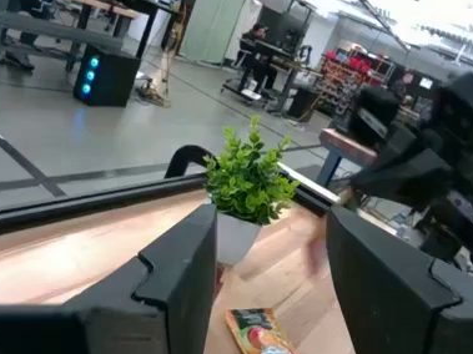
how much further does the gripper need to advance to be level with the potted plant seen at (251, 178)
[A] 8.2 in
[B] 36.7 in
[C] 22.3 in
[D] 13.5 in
[D]
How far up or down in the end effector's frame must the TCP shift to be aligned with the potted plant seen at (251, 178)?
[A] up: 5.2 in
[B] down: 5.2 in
[B]
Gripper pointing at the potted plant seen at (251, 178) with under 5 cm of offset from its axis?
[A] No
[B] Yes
[A]
